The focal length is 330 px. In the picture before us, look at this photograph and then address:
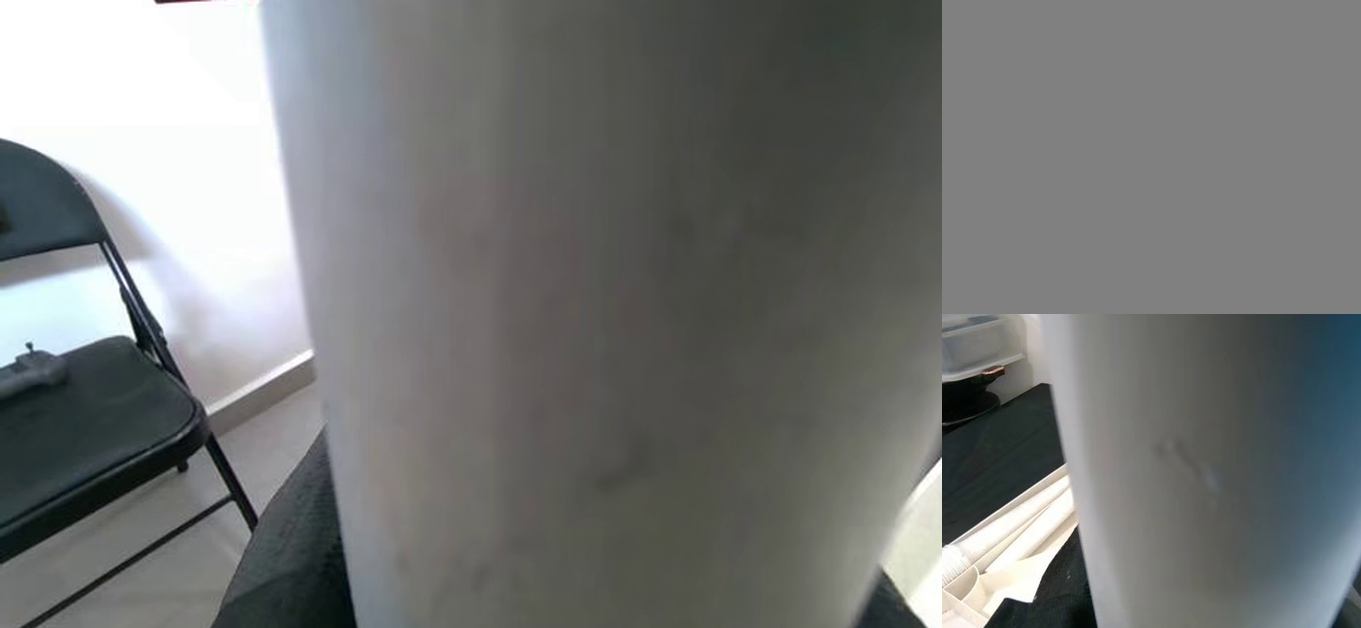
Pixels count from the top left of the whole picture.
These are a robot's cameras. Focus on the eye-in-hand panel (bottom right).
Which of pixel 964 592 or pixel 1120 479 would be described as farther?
pixel 964 592

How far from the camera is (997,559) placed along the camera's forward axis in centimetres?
36.0

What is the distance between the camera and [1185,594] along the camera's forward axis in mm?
63

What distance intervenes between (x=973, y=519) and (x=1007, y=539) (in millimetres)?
107

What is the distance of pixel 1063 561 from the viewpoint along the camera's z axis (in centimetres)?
7.7

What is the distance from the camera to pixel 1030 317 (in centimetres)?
78.8

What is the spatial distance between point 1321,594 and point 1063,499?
0.401 metres

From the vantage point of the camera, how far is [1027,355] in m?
0.843

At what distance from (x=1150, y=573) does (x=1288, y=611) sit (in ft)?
0.096

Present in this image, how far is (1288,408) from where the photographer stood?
0.154 ft

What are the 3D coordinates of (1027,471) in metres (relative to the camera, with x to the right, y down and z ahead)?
(-0.211, 0.002, 0.549)

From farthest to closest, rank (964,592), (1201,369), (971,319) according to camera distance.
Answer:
(971,319), (964,592), (1201,369)

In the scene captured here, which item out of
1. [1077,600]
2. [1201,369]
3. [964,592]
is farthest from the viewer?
[964,592]

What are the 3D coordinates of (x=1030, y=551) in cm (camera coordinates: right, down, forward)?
(-13.8, 9.1, 37.0)

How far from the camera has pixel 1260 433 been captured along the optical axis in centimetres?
4.9

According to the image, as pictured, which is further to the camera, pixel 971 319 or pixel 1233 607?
pixel 971 319

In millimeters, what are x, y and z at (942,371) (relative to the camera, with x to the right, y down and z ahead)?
(-433, -207, 660)

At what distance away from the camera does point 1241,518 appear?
0.055 meters

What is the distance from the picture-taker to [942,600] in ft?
1.040

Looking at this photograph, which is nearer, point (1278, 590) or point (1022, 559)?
point (1278, 590)

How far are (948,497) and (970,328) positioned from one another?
15.72 inches

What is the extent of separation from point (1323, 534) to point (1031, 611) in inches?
2.32
